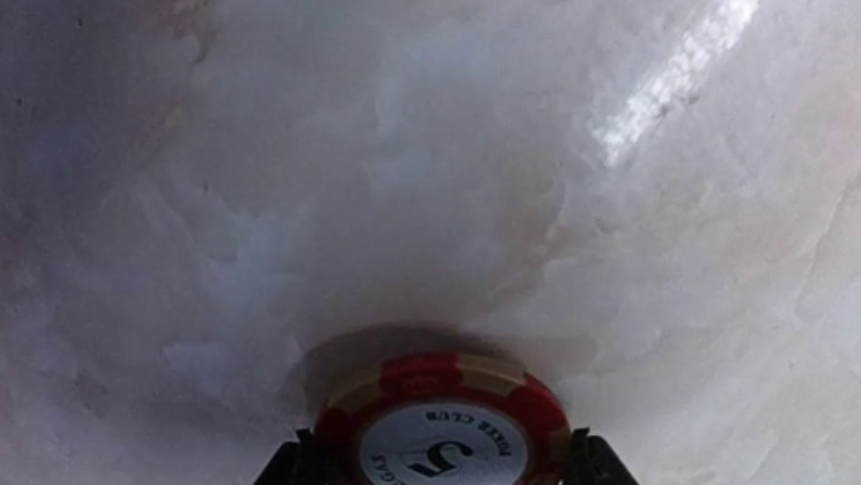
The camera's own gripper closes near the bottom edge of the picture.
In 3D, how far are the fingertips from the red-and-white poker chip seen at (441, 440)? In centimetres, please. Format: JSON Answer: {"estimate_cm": 1.1}
